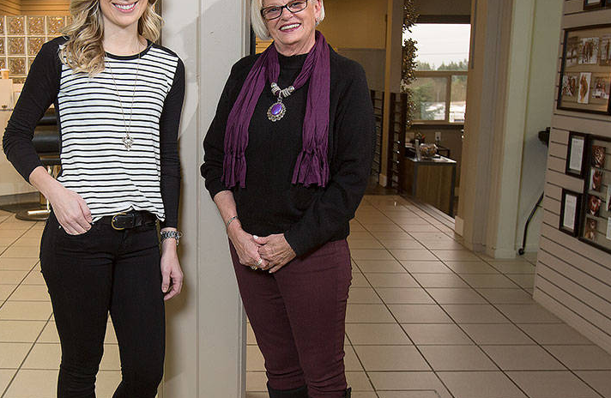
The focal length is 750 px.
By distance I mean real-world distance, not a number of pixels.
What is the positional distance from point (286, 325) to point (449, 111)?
9373 mm

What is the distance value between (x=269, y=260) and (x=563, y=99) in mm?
3020

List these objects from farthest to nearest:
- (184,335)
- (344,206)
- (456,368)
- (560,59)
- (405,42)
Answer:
(405,42) > (560,59) > (456,368) > (184,335) > (344,206)

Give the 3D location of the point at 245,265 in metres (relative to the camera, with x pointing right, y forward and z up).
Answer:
(-0.17, 2.07, -0.19)

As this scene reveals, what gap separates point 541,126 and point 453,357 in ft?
8.27

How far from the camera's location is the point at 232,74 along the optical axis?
2140mm

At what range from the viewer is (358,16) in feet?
34.7

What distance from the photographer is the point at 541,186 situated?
572 centimetres

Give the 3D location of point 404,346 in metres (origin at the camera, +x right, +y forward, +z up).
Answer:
(0.50, 3.84, -0.75)

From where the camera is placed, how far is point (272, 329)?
2121 millimetres

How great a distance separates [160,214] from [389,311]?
260cm

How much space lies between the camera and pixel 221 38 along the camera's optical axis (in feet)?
7.36

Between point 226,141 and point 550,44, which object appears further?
point 550,44

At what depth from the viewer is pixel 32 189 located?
776 centimetres

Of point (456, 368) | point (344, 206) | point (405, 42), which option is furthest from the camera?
point (405, 42)

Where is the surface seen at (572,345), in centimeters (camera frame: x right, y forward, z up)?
(136, 396, -75)

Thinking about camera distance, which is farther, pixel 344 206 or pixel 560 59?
pixel 560 59

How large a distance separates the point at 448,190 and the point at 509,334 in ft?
15.3

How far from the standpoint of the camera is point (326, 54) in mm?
2021

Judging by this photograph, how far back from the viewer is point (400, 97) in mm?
8824

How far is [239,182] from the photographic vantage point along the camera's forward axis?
203cm

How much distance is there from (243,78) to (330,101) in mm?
291

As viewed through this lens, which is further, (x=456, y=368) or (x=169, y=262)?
(x=456, y=368)
